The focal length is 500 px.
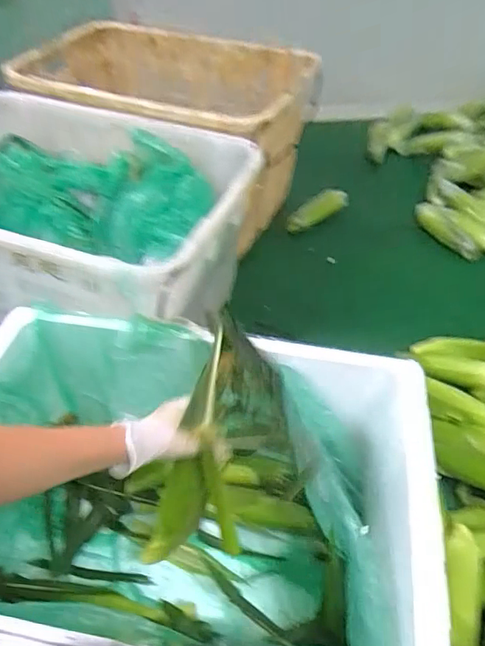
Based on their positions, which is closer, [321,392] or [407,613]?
[407,613]

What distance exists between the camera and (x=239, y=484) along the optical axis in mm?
780

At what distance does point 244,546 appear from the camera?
2.498 ft

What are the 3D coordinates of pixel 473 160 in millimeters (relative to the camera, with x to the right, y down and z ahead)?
(654, -445, 1636)

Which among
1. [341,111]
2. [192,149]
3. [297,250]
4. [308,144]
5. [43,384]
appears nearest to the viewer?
[43,384]

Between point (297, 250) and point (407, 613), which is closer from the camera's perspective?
point (407, 613)

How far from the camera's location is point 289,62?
1.337 metres

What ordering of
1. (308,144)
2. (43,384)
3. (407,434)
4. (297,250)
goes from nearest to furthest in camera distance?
(407,434) → (43,384) → (297,250) → (308,144)

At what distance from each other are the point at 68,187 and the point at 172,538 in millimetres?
756

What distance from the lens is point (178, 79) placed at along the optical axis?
148.2cm

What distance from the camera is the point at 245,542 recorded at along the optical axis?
2.523 feet

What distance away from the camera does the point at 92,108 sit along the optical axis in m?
1.108

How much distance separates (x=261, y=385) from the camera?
68.0cm

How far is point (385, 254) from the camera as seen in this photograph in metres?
1.503

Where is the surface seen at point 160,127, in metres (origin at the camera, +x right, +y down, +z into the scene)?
(-0.171, -0.379, 1.089)

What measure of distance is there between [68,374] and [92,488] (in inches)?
7.90

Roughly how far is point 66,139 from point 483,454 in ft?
3.334

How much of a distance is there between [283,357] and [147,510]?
1.180ft

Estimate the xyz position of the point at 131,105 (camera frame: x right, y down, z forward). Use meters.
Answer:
(-0.229, -0.423, 1.096)

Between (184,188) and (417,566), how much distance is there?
0.718 meters

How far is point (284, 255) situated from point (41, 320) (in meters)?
0.844

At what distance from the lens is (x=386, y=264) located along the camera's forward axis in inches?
58.44

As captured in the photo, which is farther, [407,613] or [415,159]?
[415,159]
